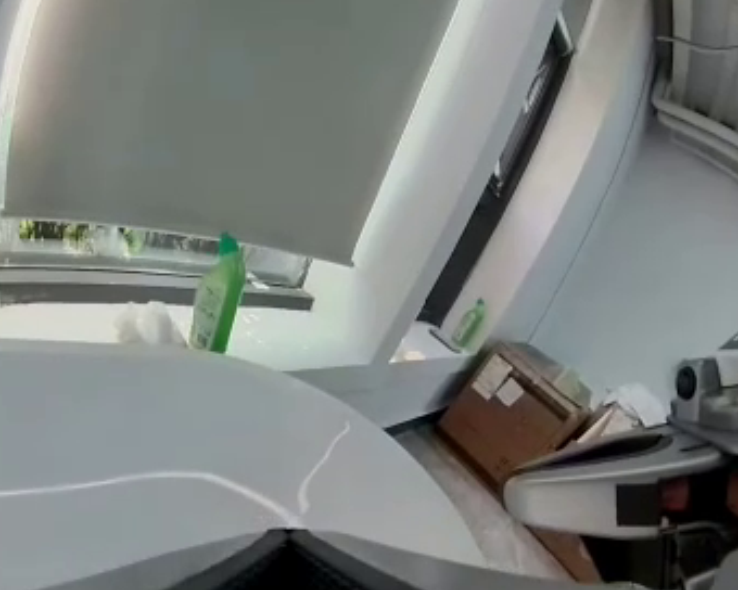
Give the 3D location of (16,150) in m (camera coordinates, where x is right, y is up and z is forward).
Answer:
(-0.440, 0.232, 0.278)

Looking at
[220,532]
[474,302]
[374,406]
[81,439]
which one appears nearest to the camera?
[81,439]

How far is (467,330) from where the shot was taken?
4.928 ft

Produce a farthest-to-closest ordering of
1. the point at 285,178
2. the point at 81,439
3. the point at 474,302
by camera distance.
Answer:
the point at 474,302 → the point at 285,178 → the point at 81,439

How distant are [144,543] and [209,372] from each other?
0.301m

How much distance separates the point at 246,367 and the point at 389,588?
0.398m

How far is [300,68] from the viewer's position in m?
0.552

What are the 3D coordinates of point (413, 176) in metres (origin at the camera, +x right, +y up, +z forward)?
(0.110, 0.280, 0.805)

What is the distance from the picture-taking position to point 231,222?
1.911 feet

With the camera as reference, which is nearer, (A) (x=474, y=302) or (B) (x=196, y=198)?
(B) (x=196, y=198)

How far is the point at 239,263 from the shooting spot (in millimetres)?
495

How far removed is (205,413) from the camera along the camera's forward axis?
0.384 meters

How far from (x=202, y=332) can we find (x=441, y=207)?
0.568 meters

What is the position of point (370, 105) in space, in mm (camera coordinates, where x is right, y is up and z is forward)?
(17, 408, 697)

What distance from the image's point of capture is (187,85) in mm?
428

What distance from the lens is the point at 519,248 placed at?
1.447 m

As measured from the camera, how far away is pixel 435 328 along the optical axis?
1565 millimetres

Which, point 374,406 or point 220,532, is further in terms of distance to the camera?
point 374,406

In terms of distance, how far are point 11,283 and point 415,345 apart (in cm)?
115.4

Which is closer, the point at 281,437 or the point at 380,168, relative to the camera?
the point at 281,437

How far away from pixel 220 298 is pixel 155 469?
28.8 cm

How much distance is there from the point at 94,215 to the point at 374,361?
694 mm

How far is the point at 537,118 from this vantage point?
140.6 centimetres
